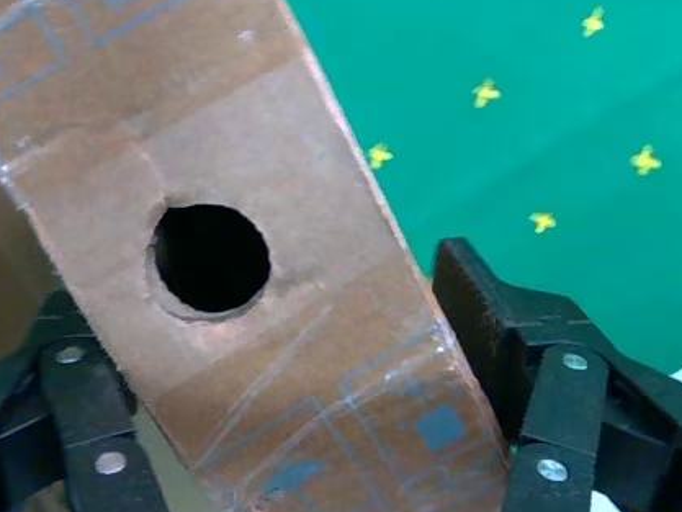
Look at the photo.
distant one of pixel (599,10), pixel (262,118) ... pixel (599,10)
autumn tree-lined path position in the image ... not visible
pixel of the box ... (303,372)
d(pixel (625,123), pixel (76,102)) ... 34.1 centimeters
